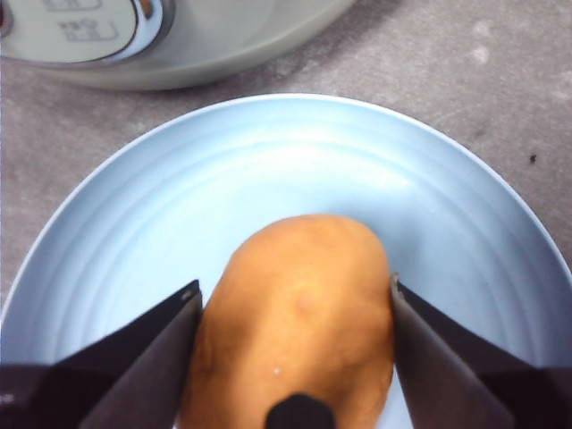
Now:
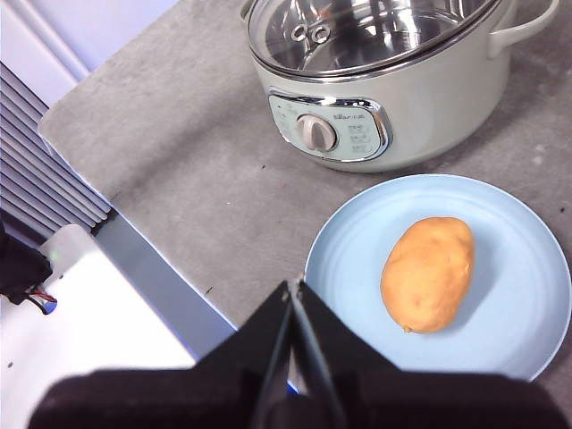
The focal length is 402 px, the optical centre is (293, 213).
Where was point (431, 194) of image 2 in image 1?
[287, 139]
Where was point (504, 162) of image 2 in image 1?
[420, 59]
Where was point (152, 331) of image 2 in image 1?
out of view
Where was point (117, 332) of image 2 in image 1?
out of view
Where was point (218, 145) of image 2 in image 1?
out of view
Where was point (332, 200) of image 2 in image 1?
[79, 157]
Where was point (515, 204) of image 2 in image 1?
[461, 160]
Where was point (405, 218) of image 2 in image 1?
[236, 197]
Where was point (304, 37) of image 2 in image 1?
out of view
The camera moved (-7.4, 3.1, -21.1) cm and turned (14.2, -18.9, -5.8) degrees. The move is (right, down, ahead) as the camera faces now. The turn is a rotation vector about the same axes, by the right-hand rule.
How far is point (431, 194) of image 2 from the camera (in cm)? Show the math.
In image 1: (287, 139)
Lens distortion: small
Corrected for the turn = (287, 139) rotated by (-14.2, 18.9, 5.8) degrees = (426, 246)
Shift in y = 246 - 194 = 52 px
Pixels from centre = 246 - 213 = 33 px
Depth = (focal length · move down - pixels from centre · move ahead) / shift = (402 · 3.1 - 33 · (-21.1)) / 52 = (1246.2 - (-696.3)) / 52 = 1942.5 / 52 = 37.4 cm
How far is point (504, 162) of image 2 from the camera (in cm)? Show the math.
In image 1: (420, 59)
Lens distortion: small
Corrected for the turn = (420, 59) rotated by (-14.2, 18.9, 5.8) degrees = (588, 171)
Shift in x = 588 - 504 = 84 px
Pixels from centre = 588 - 293 = 295 px
Depth = (focal length · move right - pixels from centre · move ahead) / shift = (402 · (-7.4) - 295 · (-21.1)) / 84 = (-2974.8 - (-6224.5)) / 84 = 3249.7 / 84 = 38.7 cm
